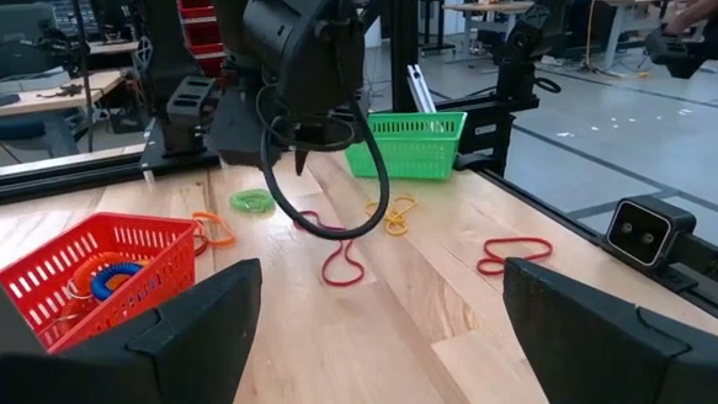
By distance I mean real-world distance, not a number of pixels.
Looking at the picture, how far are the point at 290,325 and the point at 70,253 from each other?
20.1 cm

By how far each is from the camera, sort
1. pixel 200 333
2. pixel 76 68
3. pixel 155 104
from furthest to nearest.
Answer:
pixel 76 68 > pixel 155 104 > pixel 200 333

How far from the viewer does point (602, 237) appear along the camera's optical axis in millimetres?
367

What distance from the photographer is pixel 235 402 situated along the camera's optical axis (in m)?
0.242

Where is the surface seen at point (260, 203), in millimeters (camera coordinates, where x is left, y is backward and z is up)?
(117, -472, -2)

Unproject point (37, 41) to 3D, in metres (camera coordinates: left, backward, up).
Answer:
(1.674, -2.028, 0.837)

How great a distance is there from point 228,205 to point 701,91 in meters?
4.653

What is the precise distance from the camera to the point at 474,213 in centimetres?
42.6

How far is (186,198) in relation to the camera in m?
0.505

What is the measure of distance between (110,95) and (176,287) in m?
1.851

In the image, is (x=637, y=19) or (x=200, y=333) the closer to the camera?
(x=200, y=333)

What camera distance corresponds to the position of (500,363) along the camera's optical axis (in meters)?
0.257

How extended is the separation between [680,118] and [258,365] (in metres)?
3.860

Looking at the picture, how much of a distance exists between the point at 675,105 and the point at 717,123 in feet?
1.664

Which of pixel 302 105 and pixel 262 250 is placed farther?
pixel 262 250

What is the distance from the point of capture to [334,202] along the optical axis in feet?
1.539

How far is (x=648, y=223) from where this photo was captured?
0.314 meters

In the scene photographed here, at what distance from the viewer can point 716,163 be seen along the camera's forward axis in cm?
238.4

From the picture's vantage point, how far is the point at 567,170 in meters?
2.455

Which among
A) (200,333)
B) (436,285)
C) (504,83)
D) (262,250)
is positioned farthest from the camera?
(504,83)

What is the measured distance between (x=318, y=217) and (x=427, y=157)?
0.153 meters

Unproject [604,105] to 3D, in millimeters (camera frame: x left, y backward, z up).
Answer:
(-2146, -3535, 846)
